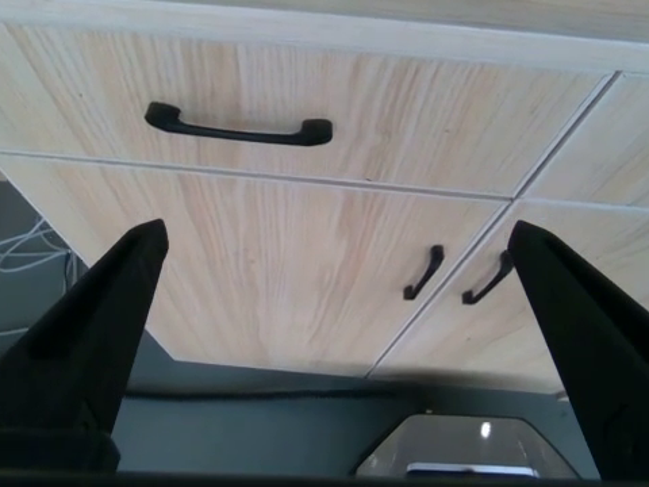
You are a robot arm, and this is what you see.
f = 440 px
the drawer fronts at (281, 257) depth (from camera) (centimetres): 48.5
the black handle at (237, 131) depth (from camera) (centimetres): 29.7
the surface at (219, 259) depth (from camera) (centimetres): 49.7
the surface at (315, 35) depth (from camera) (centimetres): 24.6
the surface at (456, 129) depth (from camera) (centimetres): 30.4
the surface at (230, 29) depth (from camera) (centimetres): 24.5
